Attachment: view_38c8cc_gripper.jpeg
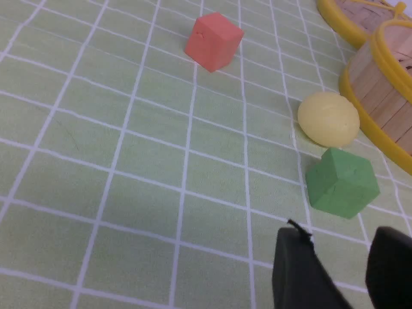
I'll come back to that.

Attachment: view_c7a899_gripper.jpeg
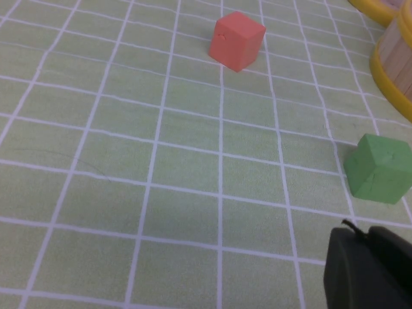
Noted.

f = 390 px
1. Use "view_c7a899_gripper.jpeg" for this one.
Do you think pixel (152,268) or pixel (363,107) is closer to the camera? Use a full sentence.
Between pixel (152,268) and pixel (363,107), the one closer to the camera is pixel (152,268).
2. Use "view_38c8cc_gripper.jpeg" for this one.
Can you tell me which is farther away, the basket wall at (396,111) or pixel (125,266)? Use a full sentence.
Checking the basket wall at (396,111) against pixel (125,266), the farther from the camera turns out to be the basket wall at (396,111).
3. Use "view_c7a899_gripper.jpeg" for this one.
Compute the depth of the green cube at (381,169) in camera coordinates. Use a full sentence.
The camera sees the green cube at (381,169) at a depth of 26.3 cm.
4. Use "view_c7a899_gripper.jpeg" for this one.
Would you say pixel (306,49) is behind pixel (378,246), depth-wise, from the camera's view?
yes
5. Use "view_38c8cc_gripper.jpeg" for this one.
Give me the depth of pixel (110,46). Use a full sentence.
Pixel (110,46) is at a depth of 32.9 cm.
